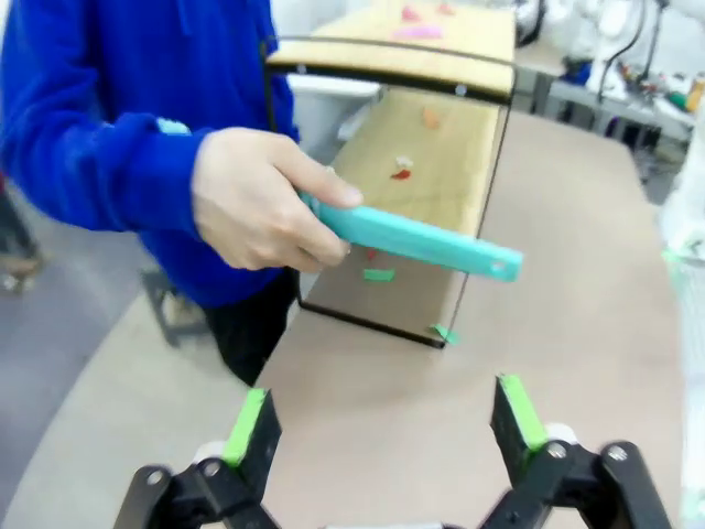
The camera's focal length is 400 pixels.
> Find the distance between the point at column 115, row 487 and the camera.
108.3 cm
> How far does the point at column 404, row 146 sit from the point at column 312, row 186?
31.6 cm
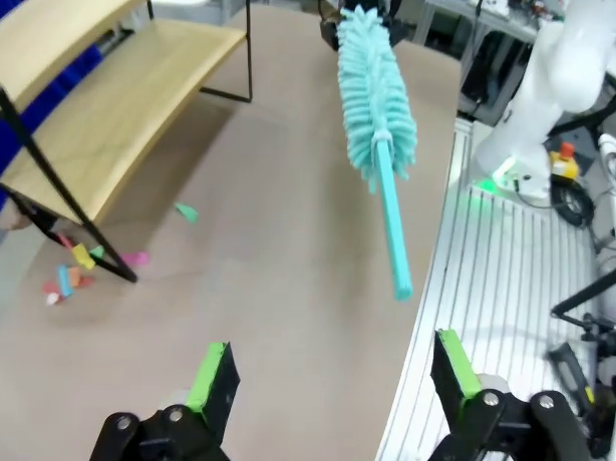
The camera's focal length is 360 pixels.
> Find the distance between the point at column 522, row 296 and the camera.
67.9 cm
> How far does the point at column 105, row 75 sit from the point at column 242, row 288?
38.7 cm
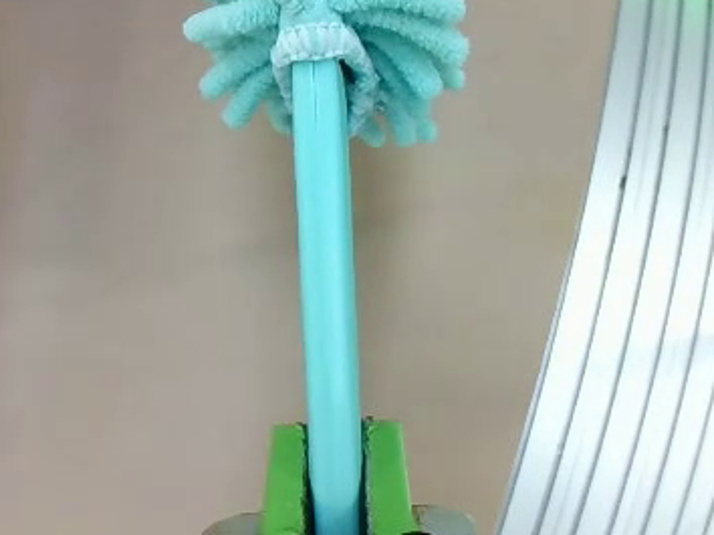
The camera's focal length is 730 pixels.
> Find the distance between the point at column 606, row 206 and the camera.
56.3 cm
> How far does the point at column 43, row 47 sit from the point at column 384, row 225?
23.1 cm
